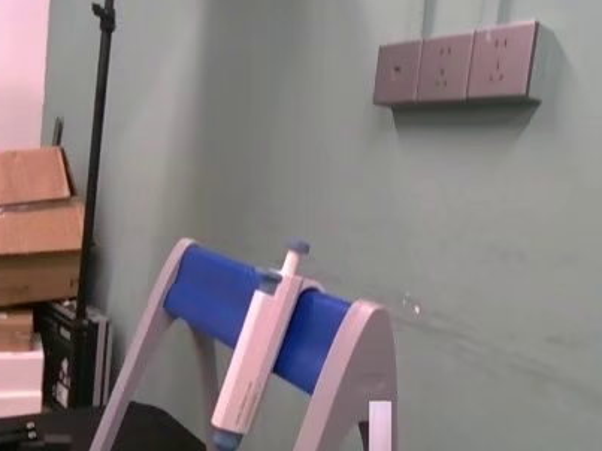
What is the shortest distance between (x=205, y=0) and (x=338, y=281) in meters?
0.798

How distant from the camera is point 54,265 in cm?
178.7

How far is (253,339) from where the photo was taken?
0.421 metres

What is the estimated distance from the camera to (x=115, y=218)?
1787mm

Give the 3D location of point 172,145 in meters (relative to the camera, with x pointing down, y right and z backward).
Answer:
(-0.196, -0.317, -1.510)

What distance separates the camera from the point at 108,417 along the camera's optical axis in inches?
23.22

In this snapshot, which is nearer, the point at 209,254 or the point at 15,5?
the point at 209,254

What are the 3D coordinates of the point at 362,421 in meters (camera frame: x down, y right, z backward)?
(0.136, 0.042, -0.395)

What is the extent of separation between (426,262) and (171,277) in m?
0.385

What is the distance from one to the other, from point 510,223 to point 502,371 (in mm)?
187

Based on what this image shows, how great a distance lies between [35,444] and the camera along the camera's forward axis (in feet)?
1.410

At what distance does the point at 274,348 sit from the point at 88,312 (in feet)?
4.723

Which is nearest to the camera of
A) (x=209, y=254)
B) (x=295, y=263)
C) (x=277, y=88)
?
(x=295, y=263)

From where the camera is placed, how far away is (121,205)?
1758mm

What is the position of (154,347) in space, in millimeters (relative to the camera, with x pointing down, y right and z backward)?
(123, -146, -594)

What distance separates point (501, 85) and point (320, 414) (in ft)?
1.633

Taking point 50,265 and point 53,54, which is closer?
point 50,265

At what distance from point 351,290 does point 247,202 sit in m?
0.362

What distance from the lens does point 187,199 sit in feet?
4.688

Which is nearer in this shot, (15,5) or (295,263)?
(295,263)

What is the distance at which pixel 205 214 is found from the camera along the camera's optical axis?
1356 mm

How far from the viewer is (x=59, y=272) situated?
1.798 metres

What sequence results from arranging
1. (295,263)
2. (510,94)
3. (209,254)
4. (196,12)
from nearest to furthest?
(295,263)
(209,254)
(510,94)
(196,12)
